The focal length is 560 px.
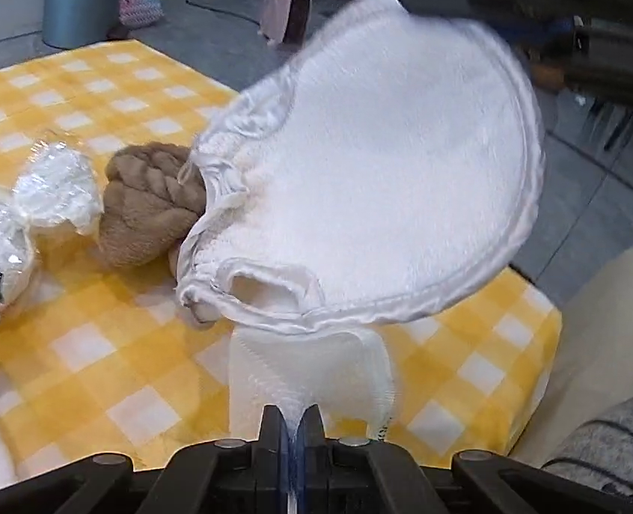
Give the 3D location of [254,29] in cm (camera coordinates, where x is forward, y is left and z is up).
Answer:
(192.4, 21.8, 83.0)

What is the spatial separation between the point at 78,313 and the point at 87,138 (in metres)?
0.184

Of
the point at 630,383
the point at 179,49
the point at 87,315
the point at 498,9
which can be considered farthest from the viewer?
the point at 179,49

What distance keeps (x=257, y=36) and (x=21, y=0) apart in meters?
0.819

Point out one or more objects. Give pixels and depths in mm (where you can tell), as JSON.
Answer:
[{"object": "checked tablecloth", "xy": [115, 355], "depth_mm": 295}, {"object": "brown towel roll", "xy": [145, 212], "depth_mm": 313}, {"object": "white cloth", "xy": [369, 190]}]

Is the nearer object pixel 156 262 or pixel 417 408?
pixel 417 408

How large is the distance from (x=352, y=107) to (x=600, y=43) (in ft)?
0.326

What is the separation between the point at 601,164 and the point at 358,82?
209.8cm

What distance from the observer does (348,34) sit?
20.4 centimetres

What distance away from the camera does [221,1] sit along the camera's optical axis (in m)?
2.106

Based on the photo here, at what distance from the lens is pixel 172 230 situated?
0.311m

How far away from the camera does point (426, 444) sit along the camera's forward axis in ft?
0.965

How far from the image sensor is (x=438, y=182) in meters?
0.193

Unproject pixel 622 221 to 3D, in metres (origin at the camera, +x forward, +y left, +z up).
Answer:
(1.651, -1.005, 0.128)

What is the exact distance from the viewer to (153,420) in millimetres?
274

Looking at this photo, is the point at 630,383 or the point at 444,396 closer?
the point at 444,396

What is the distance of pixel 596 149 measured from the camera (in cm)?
206.6

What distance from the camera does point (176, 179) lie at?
0.320m
